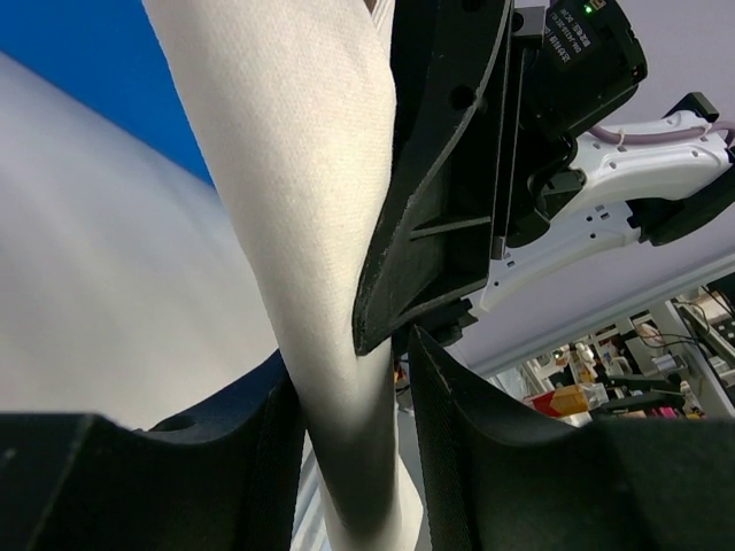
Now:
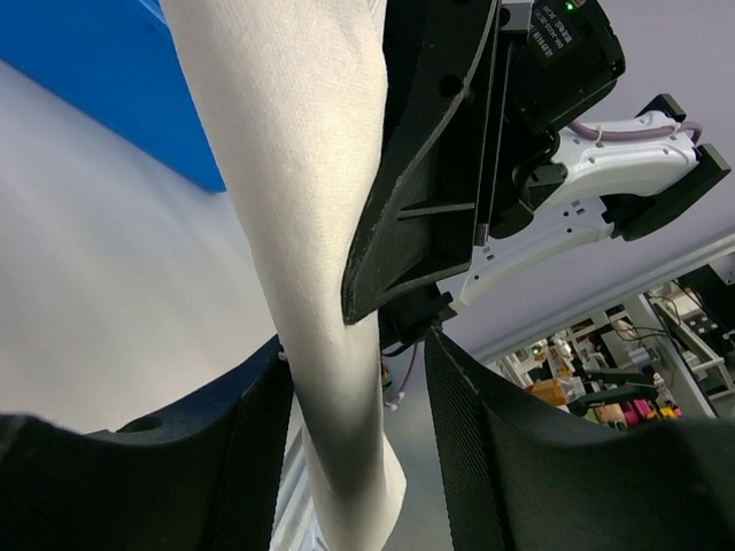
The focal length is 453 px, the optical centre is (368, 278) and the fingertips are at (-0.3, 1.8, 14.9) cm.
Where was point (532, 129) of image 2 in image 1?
[548, 136]
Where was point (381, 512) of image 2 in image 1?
[396, 545]
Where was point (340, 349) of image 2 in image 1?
[351, 384]
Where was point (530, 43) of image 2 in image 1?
[545, 47]
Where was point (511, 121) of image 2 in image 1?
[526, 127]
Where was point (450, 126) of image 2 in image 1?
[463, 139]
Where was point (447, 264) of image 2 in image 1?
[463, 281]
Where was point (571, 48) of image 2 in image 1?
[589, 53]
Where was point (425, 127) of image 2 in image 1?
[437, 143]
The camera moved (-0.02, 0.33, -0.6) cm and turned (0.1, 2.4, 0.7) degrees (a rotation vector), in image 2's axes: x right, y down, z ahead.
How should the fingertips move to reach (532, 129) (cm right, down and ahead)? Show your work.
In image 1: (548, 136)
Lens distortion: small
With the camera's turn undone = (548, 136) rotated by (-0.1, -2.4, -0.7) degrees = (525, 137)
Parallax in y = 137 − 129 = 8 px, too small to triangulate
Depth by eye ≈ 24.5 cm
Right of the camera = (x − centre x) × depth ÷ focal length = (532 − 368) × 24.5 ÷ 453 = 8.9 cm
Down from the camera = (y − centre y) × depth ÷ focal length = (129 − 278) × 24.5 ÷ 453 = -8.1 cm
Offset = (right, down, depth) − fingertips = (8.9, -8.1, 24.5) − (-0.3, 1.8, 14.9) = (9.2, -9.9, 9.6) cm
Would the fingertips close on that exact spot? no
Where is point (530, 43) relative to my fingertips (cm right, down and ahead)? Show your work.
In image 1: (545, 47)
Lens distortion: small
With the camera's turn undone = (545, 47) rotated by (-0.1, -2.4, -0.7) degrees = (521, 49)
Parallax in x = 521 − 530 = -9 px, too small to triangulate
Depth by eye ≈ 21.6 cm
Right of the camera ≈ 7.8 cm
Down from the camera ≈ -11.4 cm
Offset = (right, down, depth) − fingertips = (7.8, -11.4, 21.6) − (-0.3, 1.8, 14.9) = (8.1, -13.2, 6.7) cm
Would the fingertips close on that exact spot? no
